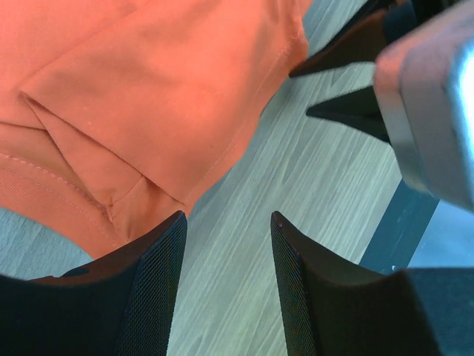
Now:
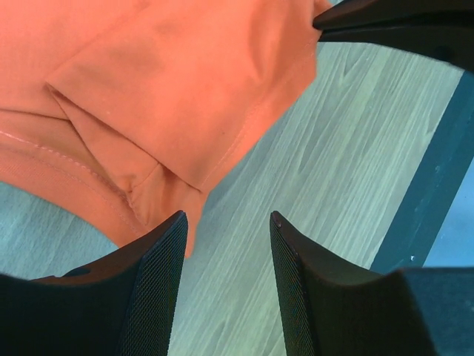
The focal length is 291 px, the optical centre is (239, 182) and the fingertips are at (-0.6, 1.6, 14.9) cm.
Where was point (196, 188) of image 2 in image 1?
[180, 202]
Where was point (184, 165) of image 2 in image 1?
[169, 178]
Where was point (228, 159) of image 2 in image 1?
[214, 172]
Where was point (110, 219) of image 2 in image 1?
[88, 233]
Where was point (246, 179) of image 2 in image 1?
[228, 192]
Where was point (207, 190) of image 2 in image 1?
[190, 204]
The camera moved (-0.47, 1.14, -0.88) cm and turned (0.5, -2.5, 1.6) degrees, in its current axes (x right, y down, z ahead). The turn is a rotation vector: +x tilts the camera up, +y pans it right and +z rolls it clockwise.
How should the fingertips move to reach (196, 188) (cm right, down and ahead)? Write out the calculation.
In image 1: (180, 202)
Lens distortion: small
Without the rotation = (180, 202) rotated by (-0.5, 2.5, -1.6) degrees = (194, 206)
Shift in y = 206 − 188 = 18 px
Pixels from centre = 206 − 182 = 24 px
Depth = (focal length × move down − pixels from centre × move ahead) / shift = (291 × 1.14 − 24 × (-0.88)) / 18 = (331.74 − (-21.12)) / 18 = 352.86 / 18 = 19.6 cm
Right of the camera = (x − centre x) × depth / focal length = (196 − 239) × 19.6 / 291 = -2.9 cm
Down from the camera = (y − centre y) × depth / focal length = (188 − 182) × 19.6 / 291 = 0.4 cm
From the fingertips = (right, down, depth) − fingertips = (-2.9, 0.4, 19.6) − (-0.6, 1.6, 14.9) = (-2.3, -1.2, 4.7) cm
Would the fingertips close on that exact spot? no
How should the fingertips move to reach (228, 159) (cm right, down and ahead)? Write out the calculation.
In image 1: (214, 172)
Lens distortion: small
Without the rotation = (214, 172) rotated by (-0.5, 2.5, -1.6) degrees = (227, 175)
Shift in y = 175 − 159 = 16 px
Pixels from centre = 175 − 182 = -7 px
Depth = (focal length × move down − pixels from centre × move ahead) / shift = (291 × 1.14 − (-7) × (-0.88)) / 16 = (331.74 − 6.16) / 16 = 325.58 / 16 = 20.3 cm
Right of the camera = (x − centre x) × depth / focal length = (228 − 239) × 20.3 / 291 = -0.8 cm
Down from the camera = (y − centre y) × depth / focal length = (159 − 182) × 20.3 / 291 = -1.6 cm
From the fingertips = (right, down, depth) − fingertips = (-0.8, -1.6, 20.3) − (-0.6, 1.6, 14.9) = (-0.2, -3.2, 5.4) cm
Would the fingertips close on that exact spot? no
